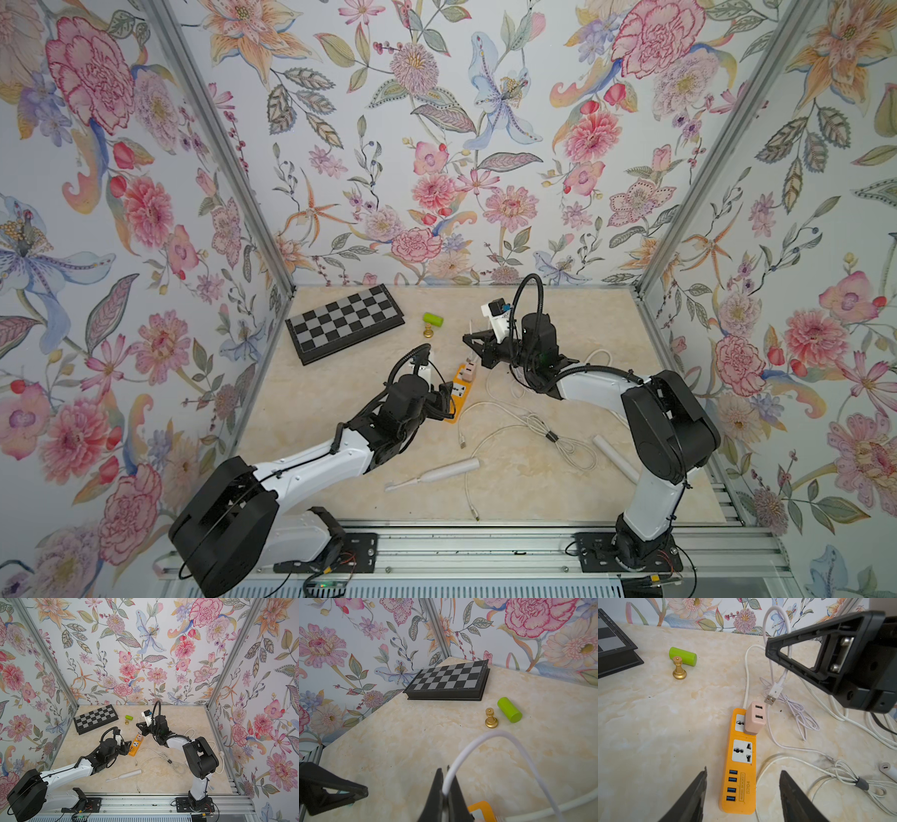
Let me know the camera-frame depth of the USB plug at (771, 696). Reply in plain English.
The camera is 15.3 centimeters from the USB plug at (771, 696).
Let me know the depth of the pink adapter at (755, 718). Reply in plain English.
The camera is 19.8 centimeters from the pink adapter at (755, 718).
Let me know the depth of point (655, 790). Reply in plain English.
The camera is 17.9 centimeters from point (655, 790).
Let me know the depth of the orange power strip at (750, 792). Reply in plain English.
The camera is 18.4 centimeters from the orange power strip at (750, 792).
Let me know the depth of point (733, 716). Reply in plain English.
The camera is 23.7 centimeters from point (733, 716).
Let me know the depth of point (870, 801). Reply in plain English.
The camera is 26.6 centimeters from point (870, 801).
